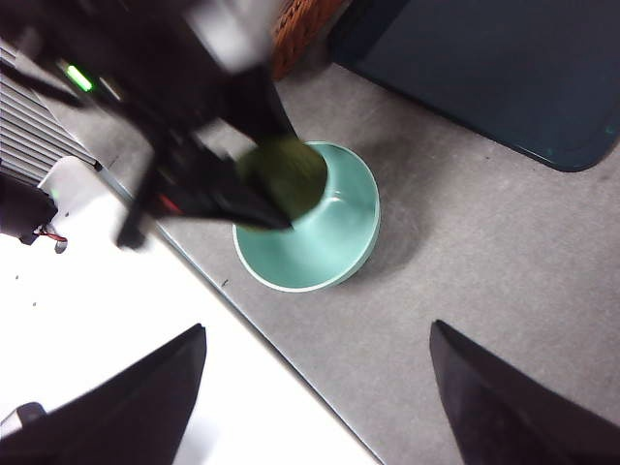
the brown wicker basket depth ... 39.0 centimetres
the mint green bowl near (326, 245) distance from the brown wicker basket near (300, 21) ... 20.1 centimetres
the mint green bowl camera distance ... 36.8 centimetres
